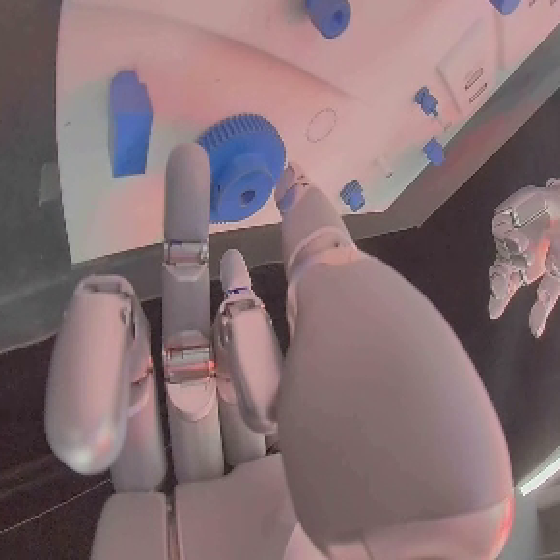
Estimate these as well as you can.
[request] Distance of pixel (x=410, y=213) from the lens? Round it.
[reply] 0.49 m
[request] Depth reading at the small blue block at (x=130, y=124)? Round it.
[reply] 0.07 m
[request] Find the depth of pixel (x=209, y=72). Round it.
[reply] 0.10 m
